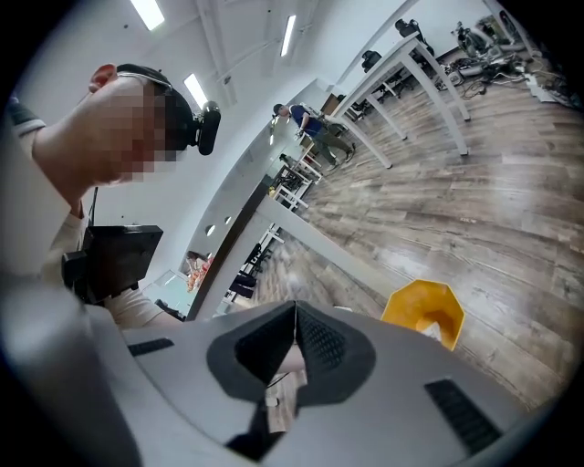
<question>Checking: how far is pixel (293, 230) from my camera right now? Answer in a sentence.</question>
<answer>In this image, the depth of pixel (293, 230) is roughly 37 centimeters.</answer>
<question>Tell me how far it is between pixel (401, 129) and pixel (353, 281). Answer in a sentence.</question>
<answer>The distance from pixel (401, 129) to pixel (353, 281) is 202 centimeters.</answer>
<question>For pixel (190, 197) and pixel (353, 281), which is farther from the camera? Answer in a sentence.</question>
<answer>Between pixel (190, 197) and pixel (353, 281), the greater distance from the camera belongs to pixel (190, 197).</answer>
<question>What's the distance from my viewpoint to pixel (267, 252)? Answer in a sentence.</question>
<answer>Judging by eye, pixel (267, 252) is 354 centimeters from the camera.</answer>
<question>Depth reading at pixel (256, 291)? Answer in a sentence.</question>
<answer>The distance from the camera to pixel (256, 291) is 247 centimeters.</answer>
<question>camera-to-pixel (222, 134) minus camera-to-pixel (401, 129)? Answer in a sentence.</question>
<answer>Pixel (222, 134) is more remote from the camera than pixel (401, 129) by 202 centimeters.</answer>
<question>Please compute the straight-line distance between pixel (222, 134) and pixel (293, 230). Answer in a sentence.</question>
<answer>The vector from pixel (222, 134) to pixel (293, 230) has a length of 468 centimeters.</answer>
